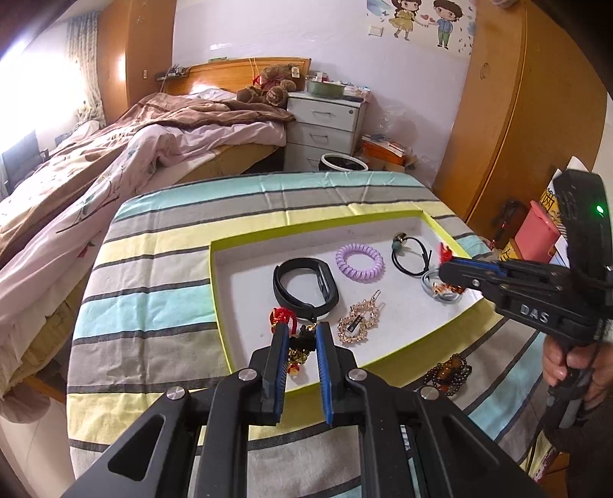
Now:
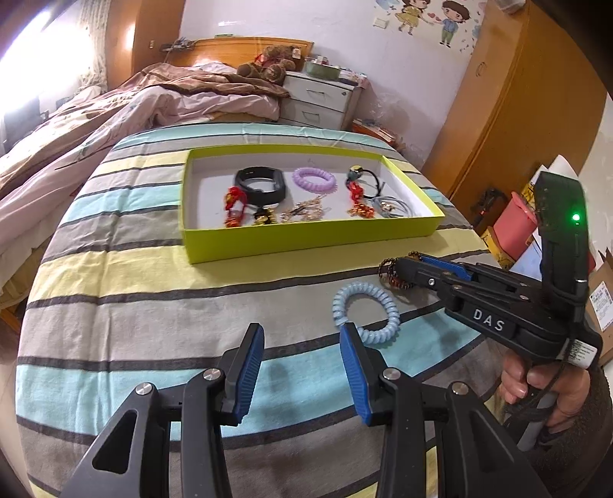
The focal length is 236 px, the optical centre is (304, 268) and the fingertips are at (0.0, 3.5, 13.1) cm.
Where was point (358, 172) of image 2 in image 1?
[402, 240]
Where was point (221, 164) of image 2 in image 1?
[251, 253]
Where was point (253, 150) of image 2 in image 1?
[287, 232]
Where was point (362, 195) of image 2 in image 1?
[411, 273]
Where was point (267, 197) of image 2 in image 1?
[319, 310]
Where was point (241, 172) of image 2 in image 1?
[278, 268]
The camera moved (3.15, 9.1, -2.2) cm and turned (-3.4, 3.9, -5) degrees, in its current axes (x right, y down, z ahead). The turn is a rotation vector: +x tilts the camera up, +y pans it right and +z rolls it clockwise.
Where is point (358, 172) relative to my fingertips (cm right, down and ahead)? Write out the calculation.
Match in image 1: (402, 240)
Lens distortion: too large to triangulate
Depth by eye ≈ 29.6 cm
Right of the camera ≈ 7.3 cm
Down from the camera ≈ -13.1 cm
Offset = (right, down, depth) − fingertips = (7.3, -13.1, 29.6) − (0.0, 3.5, 13.1) = (7.3, -16.6, 16.5) cm
Between the fingers? no
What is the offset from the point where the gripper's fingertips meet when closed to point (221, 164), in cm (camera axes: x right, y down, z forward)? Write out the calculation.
Match in image 1: (251, 253)
Lens distortion: too large to triangulate
Depth by eye ≈ 25.2 cm
Right of the camera ≈ -10.0 cm
Down from the camera ≈ -12.5 cm
Offset = (right, down, depth) − fingertips = (-10.0, -12.5, 25.2) − (0.0, 3.5, 13.1) = (-10.0, -16.0, 12.1) cm
Between the fingers? no
